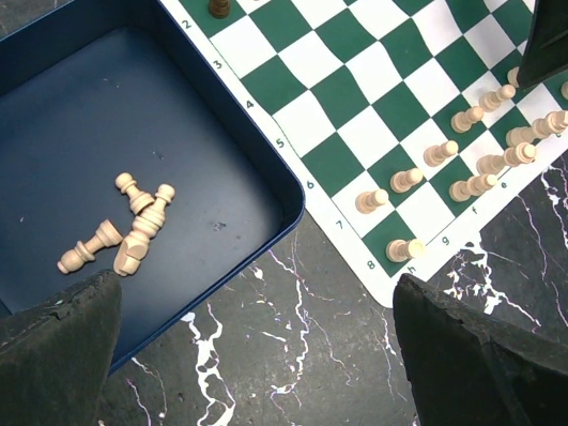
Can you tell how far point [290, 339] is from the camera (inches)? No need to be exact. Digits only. 13
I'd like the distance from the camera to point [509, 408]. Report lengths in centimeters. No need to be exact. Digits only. 8
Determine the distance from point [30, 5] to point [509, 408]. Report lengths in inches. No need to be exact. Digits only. 14
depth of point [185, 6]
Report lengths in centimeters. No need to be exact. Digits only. 34
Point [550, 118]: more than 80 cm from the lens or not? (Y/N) N
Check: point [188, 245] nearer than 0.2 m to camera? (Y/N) N
